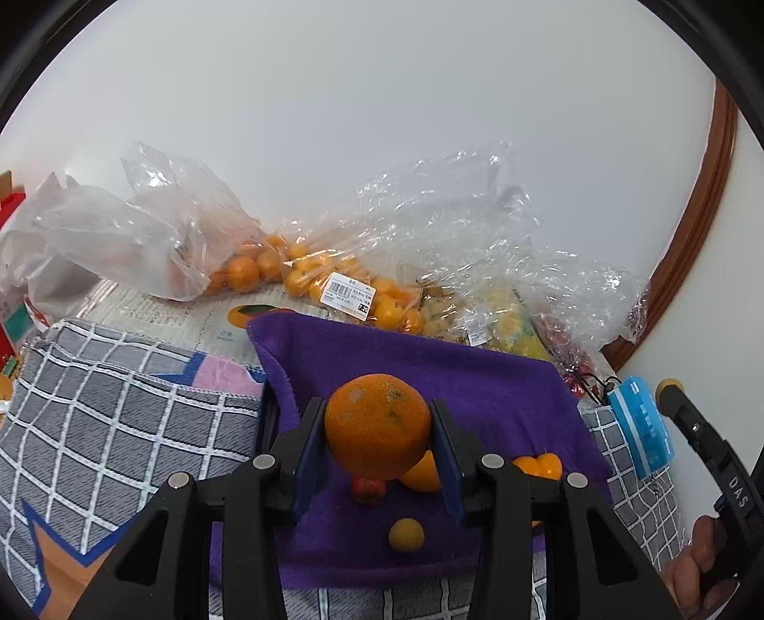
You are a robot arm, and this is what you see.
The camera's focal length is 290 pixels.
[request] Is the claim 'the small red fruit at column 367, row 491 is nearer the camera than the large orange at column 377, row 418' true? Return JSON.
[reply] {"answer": "no"}
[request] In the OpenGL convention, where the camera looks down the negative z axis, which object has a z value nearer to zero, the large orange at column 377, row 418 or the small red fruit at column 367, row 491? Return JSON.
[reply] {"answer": "the large orange"}
